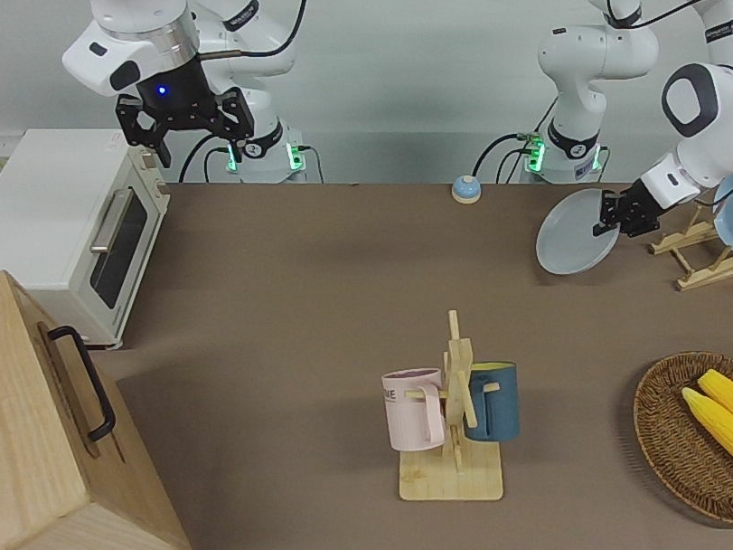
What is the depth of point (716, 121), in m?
0.805
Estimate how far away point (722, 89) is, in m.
0.801
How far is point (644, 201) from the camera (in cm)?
92.6
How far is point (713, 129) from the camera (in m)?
0.808
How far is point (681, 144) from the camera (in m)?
0.862
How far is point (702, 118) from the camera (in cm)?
81.1
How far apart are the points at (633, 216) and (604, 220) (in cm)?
4.9
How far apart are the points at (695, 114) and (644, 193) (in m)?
0.148
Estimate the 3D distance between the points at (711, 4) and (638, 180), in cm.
29.0
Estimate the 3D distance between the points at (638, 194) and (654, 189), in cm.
8.0
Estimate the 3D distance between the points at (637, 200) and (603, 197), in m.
0.060
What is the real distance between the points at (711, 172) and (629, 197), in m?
0.141
